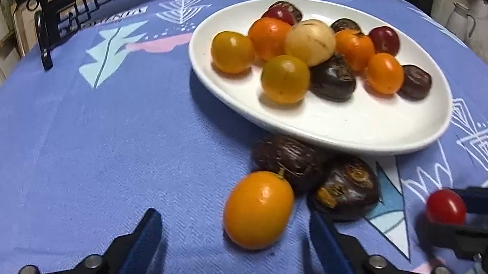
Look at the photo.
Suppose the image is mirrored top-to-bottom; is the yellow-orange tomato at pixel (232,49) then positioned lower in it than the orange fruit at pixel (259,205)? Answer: yes
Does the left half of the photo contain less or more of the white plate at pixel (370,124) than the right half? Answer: less
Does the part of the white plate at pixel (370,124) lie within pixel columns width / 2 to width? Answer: yes
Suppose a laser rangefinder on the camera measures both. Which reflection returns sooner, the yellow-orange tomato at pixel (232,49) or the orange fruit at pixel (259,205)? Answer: the orange fruit
